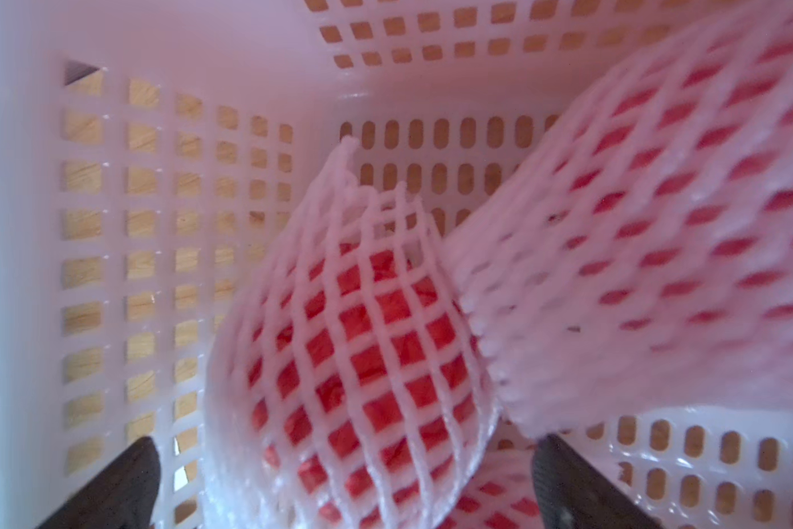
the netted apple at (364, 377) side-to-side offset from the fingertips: right 0.3 cm
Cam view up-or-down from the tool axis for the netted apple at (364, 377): up
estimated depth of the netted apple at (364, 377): 8.3 cm
